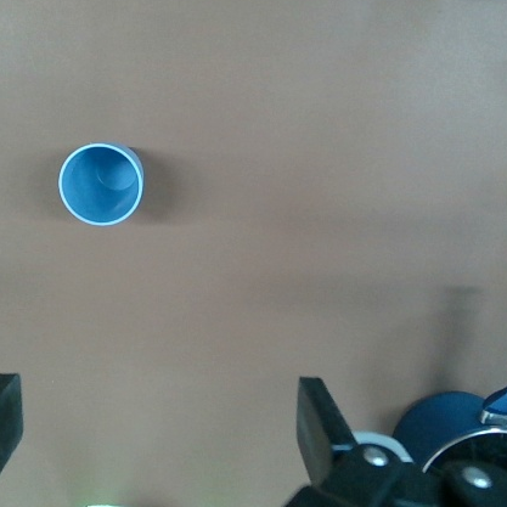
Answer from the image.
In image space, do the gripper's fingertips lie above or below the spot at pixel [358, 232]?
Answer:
below
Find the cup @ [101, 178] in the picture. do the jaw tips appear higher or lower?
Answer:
lower
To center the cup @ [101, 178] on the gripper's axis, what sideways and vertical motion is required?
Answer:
left: 9.4 centimeters, then up: 6.0 centimeters
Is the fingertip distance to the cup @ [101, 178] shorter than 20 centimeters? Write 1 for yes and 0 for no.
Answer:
0
